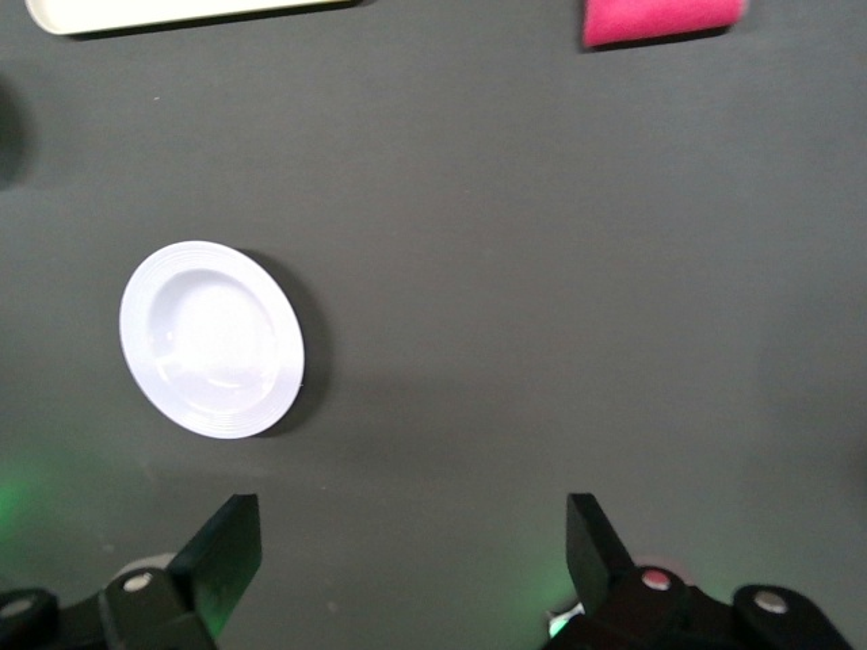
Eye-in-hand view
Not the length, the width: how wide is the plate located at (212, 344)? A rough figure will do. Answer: about 220 mm
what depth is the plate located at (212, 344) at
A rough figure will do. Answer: about 589 mm
